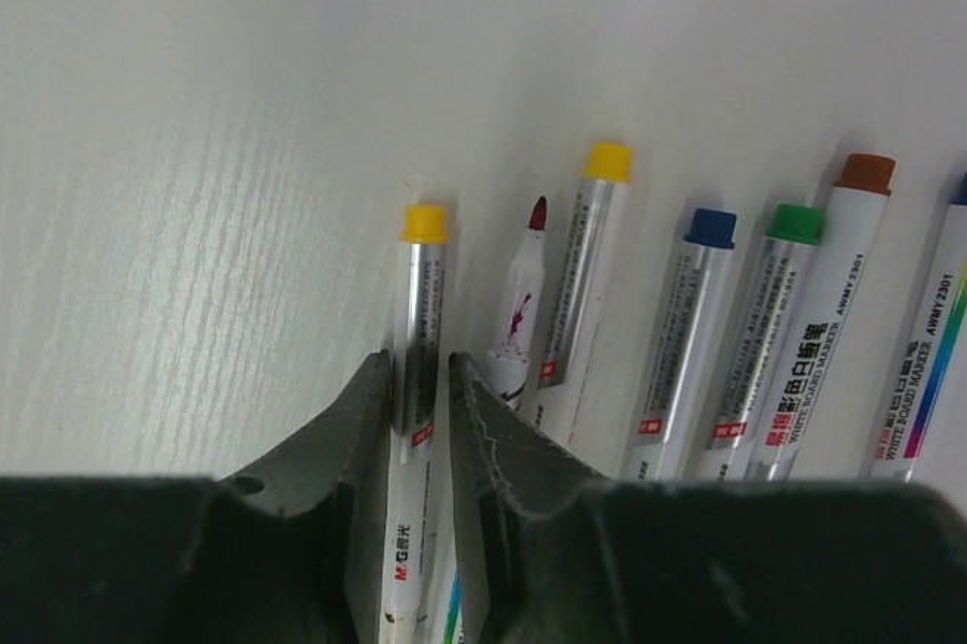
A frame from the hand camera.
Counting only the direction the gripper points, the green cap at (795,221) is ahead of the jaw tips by 1.6 cm.
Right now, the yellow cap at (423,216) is 3.5 cm from the gripper tips.
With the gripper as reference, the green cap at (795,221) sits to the right.
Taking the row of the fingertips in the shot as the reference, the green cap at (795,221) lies above it.
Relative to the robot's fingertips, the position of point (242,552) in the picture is lower.
